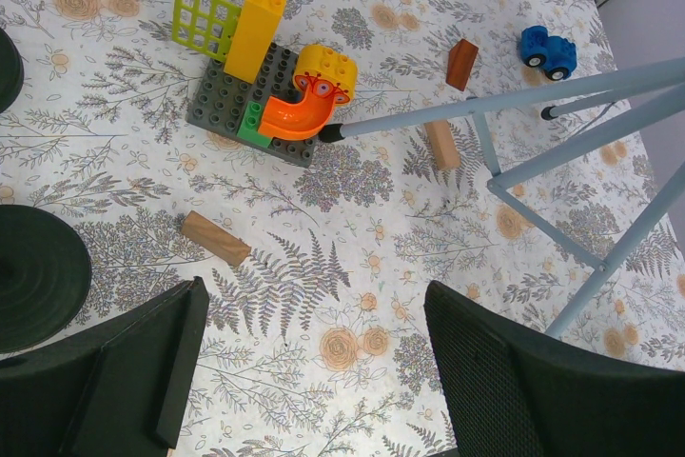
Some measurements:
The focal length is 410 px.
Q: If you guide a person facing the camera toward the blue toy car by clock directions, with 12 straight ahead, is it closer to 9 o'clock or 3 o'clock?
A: 9 o'clock
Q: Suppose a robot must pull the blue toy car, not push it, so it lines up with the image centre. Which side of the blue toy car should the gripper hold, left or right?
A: Left
